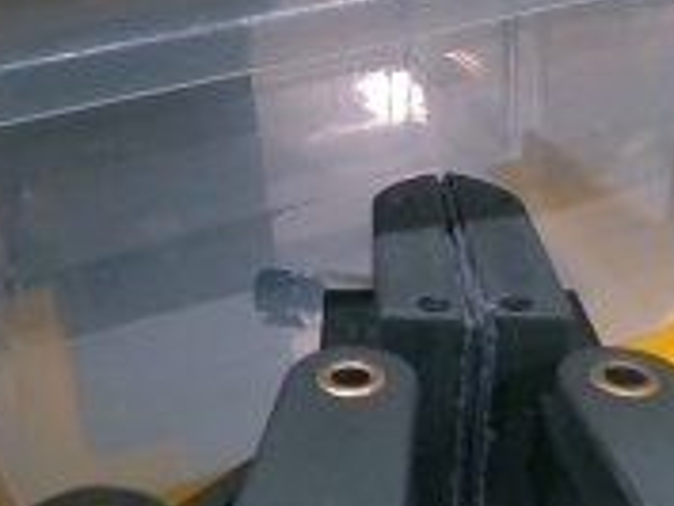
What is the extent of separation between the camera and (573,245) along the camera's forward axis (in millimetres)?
121

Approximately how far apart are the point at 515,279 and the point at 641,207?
0.041m

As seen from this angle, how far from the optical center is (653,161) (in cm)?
11.5

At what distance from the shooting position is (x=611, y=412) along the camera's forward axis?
2.76 inches

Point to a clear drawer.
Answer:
(272, 199)

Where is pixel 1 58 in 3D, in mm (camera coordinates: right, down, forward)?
(-29, -17, 72)

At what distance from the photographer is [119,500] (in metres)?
0.064

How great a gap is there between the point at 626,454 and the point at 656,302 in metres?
0.079

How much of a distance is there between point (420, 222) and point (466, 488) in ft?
0.100

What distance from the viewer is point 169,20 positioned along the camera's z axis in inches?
2.95

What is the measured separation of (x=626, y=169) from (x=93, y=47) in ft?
0.242

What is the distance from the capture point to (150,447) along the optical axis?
0.397ft

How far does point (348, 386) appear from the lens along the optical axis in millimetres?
76

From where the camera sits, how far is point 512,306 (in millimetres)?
85

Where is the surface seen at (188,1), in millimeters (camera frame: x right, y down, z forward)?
(-14, -23, 75)
